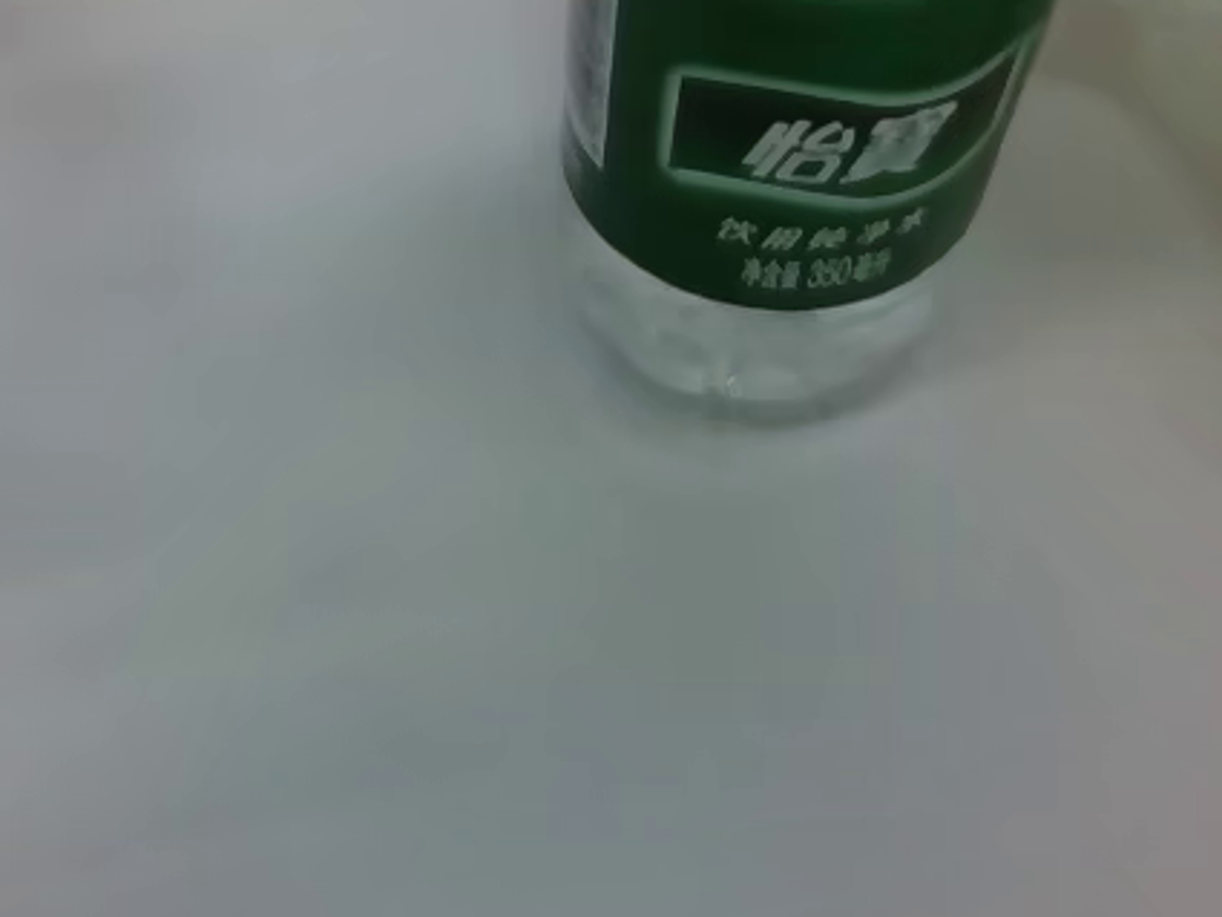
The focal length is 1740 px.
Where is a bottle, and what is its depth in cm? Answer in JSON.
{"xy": [800, 41], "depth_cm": 19.3}
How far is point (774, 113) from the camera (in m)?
0.20
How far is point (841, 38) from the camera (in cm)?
19.2
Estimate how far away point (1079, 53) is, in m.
0.29
